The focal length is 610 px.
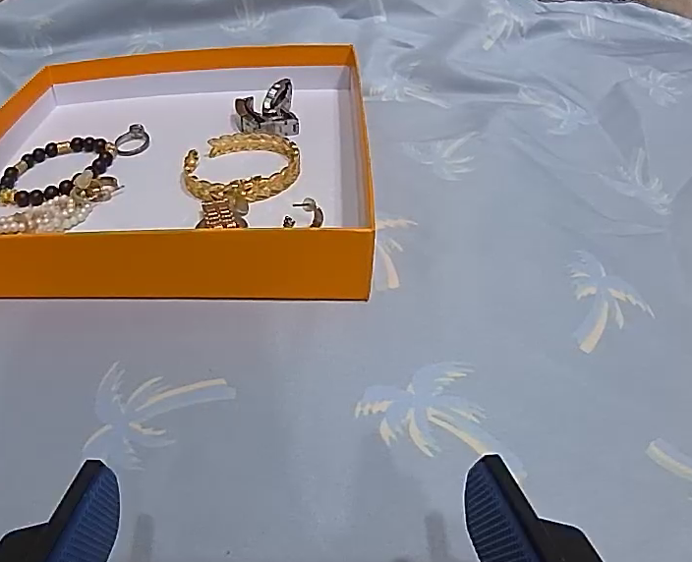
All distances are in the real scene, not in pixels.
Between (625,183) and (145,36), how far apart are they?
1.139 ft

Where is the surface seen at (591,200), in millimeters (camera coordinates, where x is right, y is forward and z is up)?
(122, 284, 41)

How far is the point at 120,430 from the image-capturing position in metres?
0.172

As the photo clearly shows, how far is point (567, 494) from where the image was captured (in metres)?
0.158

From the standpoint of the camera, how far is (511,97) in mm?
360

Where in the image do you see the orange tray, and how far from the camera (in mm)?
(131, 268), 213 mm

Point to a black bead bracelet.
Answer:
(52, 168)

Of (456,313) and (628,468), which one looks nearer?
(628,468)

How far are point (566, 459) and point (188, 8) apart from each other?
39.3 centimetres

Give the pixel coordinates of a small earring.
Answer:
(317, 216)

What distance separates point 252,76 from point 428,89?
0.368ft

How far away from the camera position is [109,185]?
0.283 metres

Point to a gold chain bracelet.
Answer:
(244, 173)

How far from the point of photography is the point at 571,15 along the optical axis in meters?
0.413

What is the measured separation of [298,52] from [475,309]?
22.4cm

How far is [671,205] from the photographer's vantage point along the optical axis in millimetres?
283

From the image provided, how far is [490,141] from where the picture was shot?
0.322 m

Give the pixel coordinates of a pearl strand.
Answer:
(28, 222)

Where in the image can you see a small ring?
[131, 139]

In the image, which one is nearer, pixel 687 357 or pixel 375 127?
pixel 687 357

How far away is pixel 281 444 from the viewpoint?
0.564ft

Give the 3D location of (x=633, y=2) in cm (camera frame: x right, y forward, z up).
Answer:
(26.4, 46.7, 25.4)

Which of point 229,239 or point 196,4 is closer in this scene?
point 229,239
